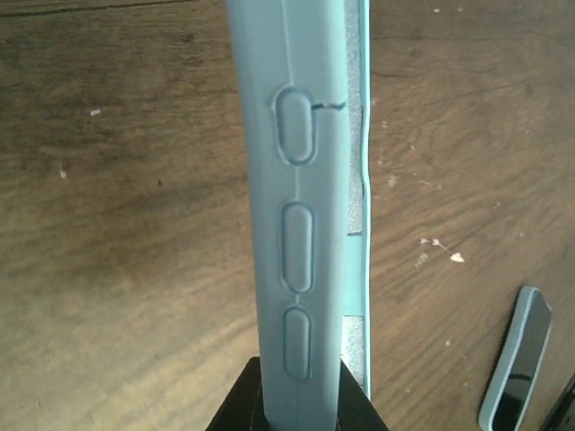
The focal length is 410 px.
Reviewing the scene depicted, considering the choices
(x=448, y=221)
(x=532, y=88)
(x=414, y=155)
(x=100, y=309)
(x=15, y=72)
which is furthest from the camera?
(x=532, y=88)

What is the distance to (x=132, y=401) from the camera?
6.50 inches

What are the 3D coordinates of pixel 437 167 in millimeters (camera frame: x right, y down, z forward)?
(109, -35, 299)

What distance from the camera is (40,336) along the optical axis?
14.3 cm

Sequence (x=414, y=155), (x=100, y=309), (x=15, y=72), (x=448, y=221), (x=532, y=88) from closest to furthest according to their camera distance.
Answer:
1. (x=15, y=72)
2. (x=100, y=309)
3. (x=414, y=155)
4. (x=448, y=221)
5. (x=532, y=88)

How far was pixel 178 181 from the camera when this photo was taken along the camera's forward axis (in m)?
0.173

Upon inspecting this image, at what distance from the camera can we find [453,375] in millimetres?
336

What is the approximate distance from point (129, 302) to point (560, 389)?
593mm

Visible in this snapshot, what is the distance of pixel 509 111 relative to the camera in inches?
14.52

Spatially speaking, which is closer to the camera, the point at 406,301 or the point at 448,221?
the point at 406,301

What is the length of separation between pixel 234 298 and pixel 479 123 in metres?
0.257

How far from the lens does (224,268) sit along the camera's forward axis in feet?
0.622

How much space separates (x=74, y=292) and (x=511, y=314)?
403mm

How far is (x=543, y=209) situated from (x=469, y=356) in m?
0.197

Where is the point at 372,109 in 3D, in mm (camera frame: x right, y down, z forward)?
(51, -63, 250)

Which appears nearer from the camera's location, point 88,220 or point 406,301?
point 88,220

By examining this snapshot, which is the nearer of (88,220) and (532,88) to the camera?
(88,220)

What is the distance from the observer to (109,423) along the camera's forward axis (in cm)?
16.0

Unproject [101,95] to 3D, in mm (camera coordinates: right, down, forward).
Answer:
(-68, -44, 153)

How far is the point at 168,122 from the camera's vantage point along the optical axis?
0.170 meters

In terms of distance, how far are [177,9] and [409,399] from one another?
0.287 meters

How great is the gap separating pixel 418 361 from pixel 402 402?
0.032 m

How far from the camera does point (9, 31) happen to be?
0.134m
